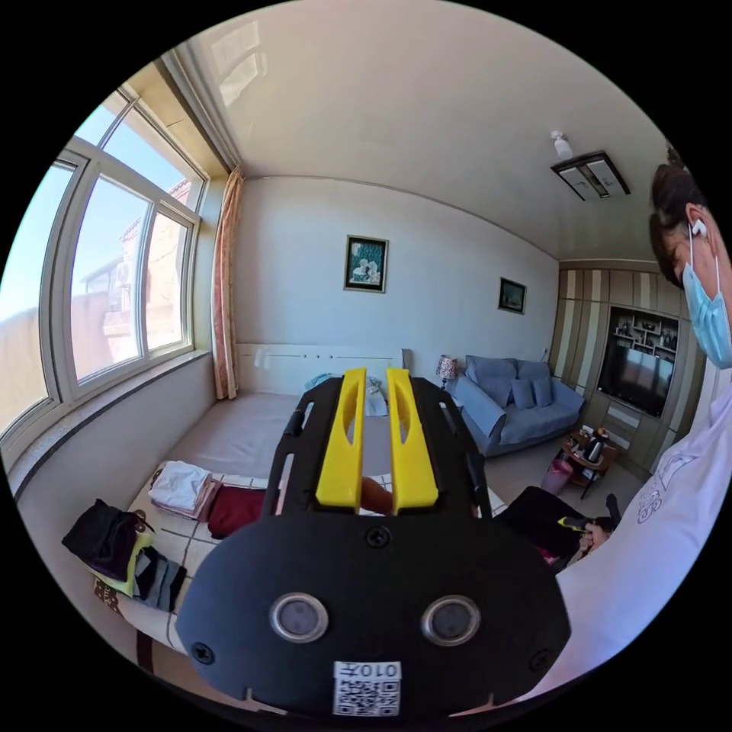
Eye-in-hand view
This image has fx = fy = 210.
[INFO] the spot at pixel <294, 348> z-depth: 2.43 m
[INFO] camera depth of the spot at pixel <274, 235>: 2.04 m
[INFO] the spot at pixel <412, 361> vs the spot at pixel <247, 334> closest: the spot at pixel <247, 334>
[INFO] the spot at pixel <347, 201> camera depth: 2.09 m
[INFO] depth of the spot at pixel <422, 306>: 2.60 m
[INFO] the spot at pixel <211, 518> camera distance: 0.71 m
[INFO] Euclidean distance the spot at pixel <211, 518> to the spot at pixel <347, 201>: 3.12 m
